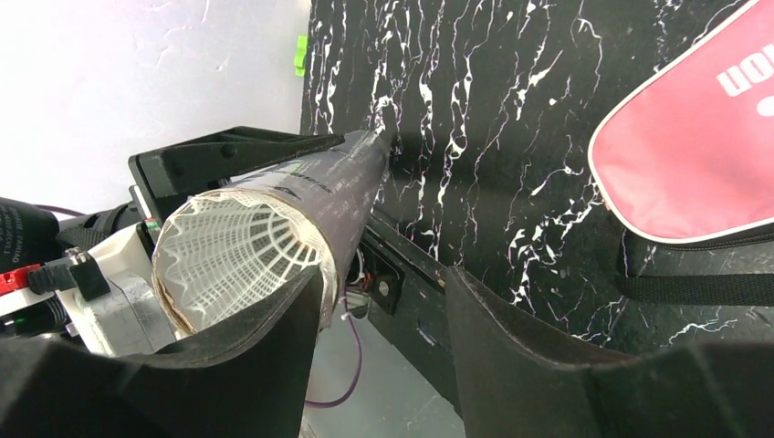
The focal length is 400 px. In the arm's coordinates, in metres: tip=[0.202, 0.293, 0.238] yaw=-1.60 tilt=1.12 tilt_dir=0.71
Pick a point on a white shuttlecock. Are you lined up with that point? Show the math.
White shuttlecock: at (237, 246)
Where the gripper would land, going straight down: (629, 230)
Gap right in the image ≈ -0.044 m
Gap up in the image ≈ 0.009 m, after correcting for the viewing angle (in raw pixels, the point is below the landing spot)
Image right, in the arm's axes = (cos(yaw), sin(yaw)) = (cos(-1.60), sin(-1.60)) = (-0.029, -1.000)
Image up, in the arm's axes = (-sin(yaw), cos(yaw)) = (1.000, -0.029)
Move = gap right × image right + gap up × image up = -0.044 × (-0.029, -1.000) + 0.009 × (1.000, -0.029) = (0.010, 0.044) m
Target = tip + move = (0.202, 0.293) + (0.010, 0.044) = (0.212, 0.337) m
Length of the move = √(0.010² + 0.044²) = 0.045 m
Lined up (within 0.02 m)? 0.045 ≥ 0.02, so no
